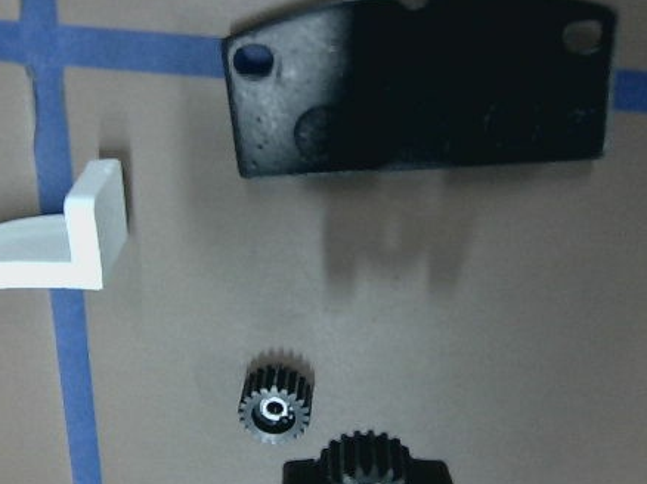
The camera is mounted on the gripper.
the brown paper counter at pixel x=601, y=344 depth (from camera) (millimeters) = 196
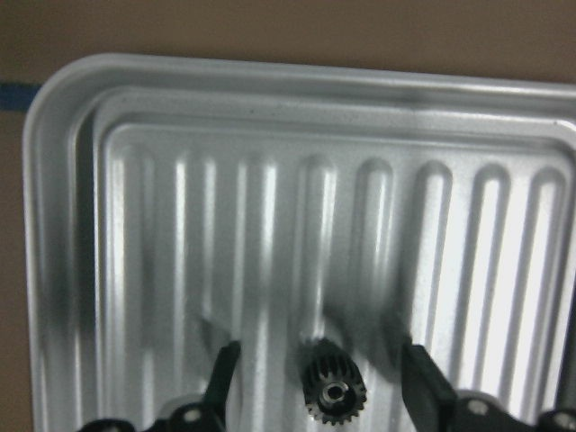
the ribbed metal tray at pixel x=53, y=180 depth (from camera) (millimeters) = 133
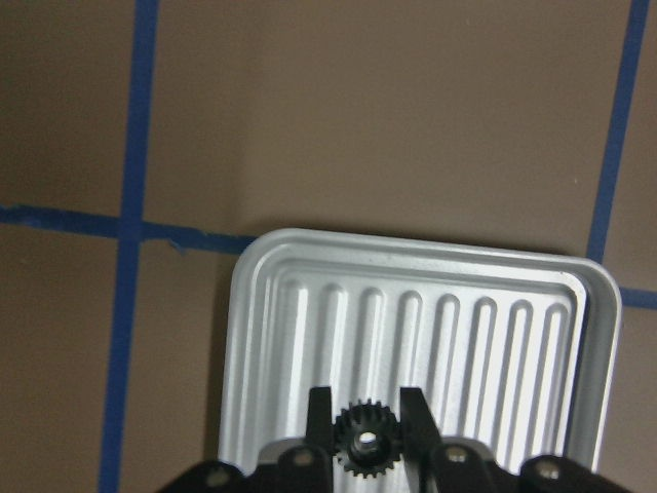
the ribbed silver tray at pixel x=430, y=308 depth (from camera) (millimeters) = 242
